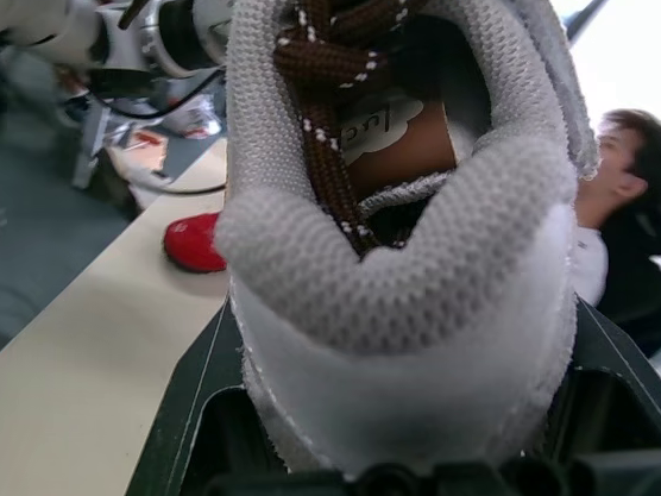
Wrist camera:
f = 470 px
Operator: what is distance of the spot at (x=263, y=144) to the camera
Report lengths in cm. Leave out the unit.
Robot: 6.3
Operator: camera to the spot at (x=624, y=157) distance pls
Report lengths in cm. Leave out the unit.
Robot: 89.8
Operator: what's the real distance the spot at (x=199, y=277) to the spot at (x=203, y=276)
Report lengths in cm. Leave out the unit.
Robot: 0.6
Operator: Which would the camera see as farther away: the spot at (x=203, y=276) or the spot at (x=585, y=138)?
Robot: spot at (x=203, y=276)
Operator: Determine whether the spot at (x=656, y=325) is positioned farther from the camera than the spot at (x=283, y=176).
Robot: yes
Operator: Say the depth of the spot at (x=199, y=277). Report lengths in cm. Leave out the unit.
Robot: 52.3
